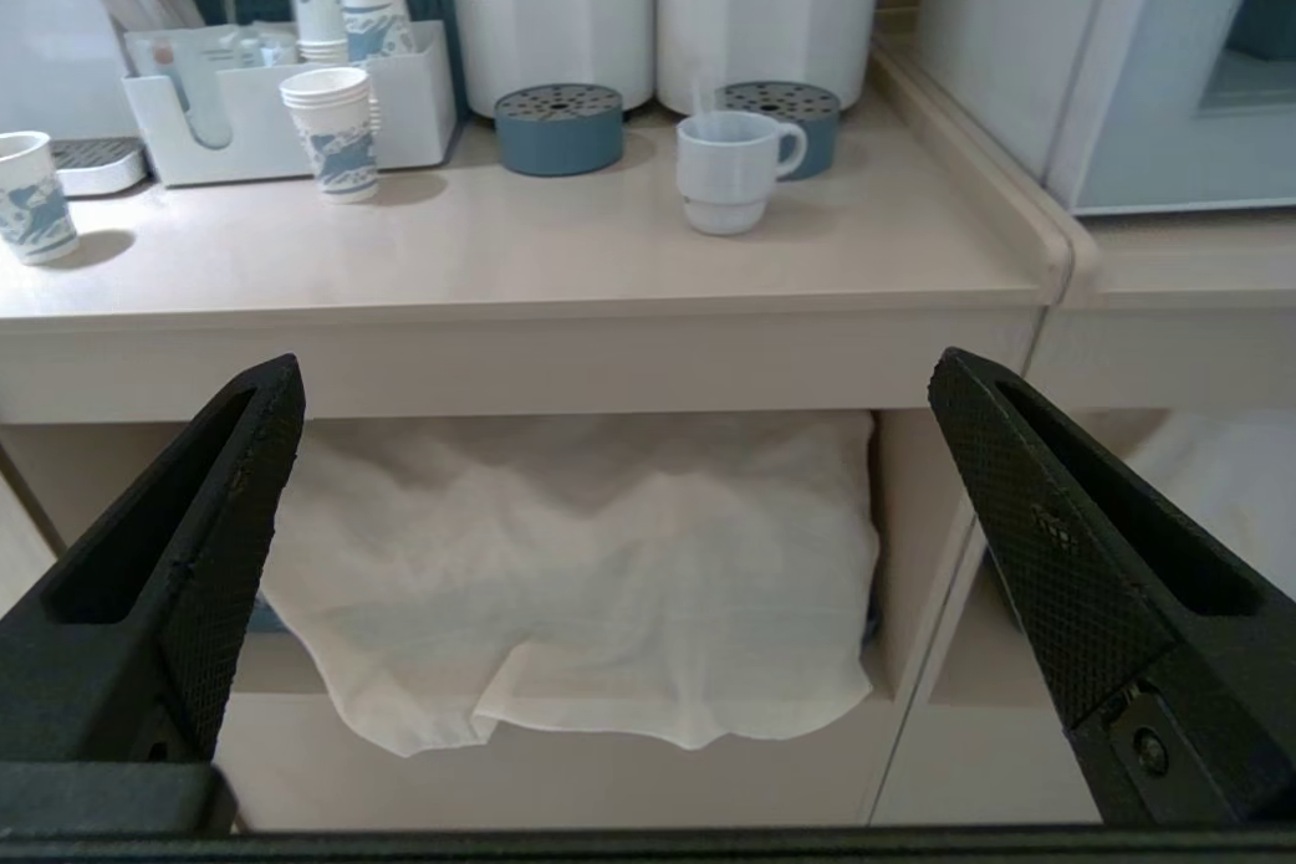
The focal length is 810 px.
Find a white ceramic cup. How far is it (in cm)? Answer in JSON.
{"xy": [731, 168], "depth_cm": 58.4}
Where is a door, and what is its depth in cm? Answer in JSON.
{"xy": [1198, 106], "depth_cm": 53.4}
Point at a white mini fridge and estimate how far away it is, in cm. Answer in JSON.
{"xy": [1014, 67], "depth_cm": 63.8}
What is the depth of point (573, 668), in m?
0.872
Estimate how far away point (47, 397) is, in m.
0.649
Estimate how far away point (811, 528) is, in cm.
83.5
